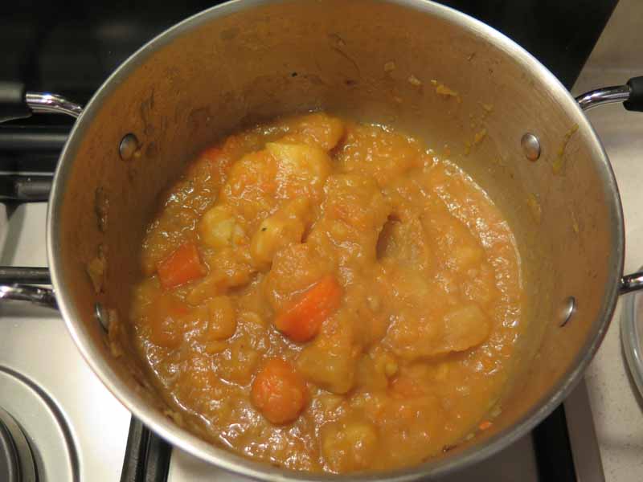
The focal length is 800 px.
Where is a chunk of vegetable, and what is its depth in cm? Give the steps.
Position in the image: (280, 230)
Edge pixels: (252, 259), (308, 200)
Span in pixels = √((308 − 252)² + (259 − 200)²) = 81 px
Actual span ≈ 4.4 cm
Depth = focal length × actual span / span in pixels = 800 × 4.4 / 81 = 43.5 cm
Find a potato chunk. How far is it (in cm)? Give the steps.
Position in the image: (438, 332)
Edge pixels: (386, 341), (489, 324)
Span in pixels = √((489 − 386)² + (341 − 324)²) = 104 px
Actual span ≈ 5.6 cm
Depth = focal length × actual span / span in pixels = 800 × 5.6 / 104 = 43.1 cm
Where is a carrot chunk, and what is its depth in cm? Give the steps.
Position in the image: (279, 392)
Edge pixels: (272, 358), (285, 422)
Span in pixels = √((285 − 272)² + (422 − 358)²) = 65 px
Actual span ≈ 3.3 cm
Depth = focal length × actual span / span in pixels = 800 × 3.3 / 65 = 40.6 cm
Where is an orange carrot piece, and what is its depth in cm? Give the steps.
Position in the image: (309, 310)
Edge pixels: (285, 334), (337, 283)
Span in pixels = √((337 − 285)² + (334 − 283)²) = 73 px
Actual span ≈ 3.8 cm
Depth = focal length × actual span / span in pixels = 800 × 3.8 / 73 = 41.6 cm
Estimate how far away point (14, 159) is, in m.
0.476
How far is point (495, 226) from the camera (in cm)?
48.6
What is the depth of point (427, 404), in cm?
41.2
